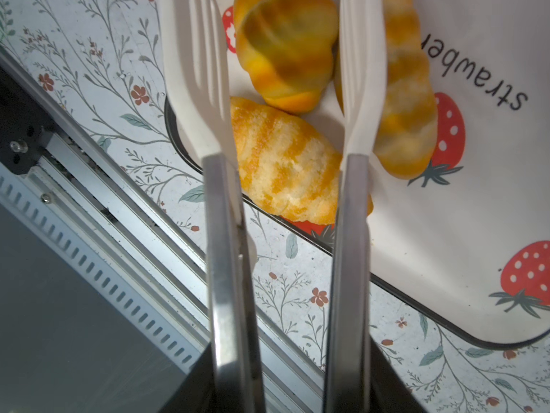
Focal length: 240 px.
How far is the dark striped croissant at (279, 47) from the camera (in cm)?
15.0
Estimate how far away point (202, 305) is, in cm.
26.0
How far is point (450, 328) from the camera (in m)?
0.20
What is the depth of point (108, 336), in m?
0.29
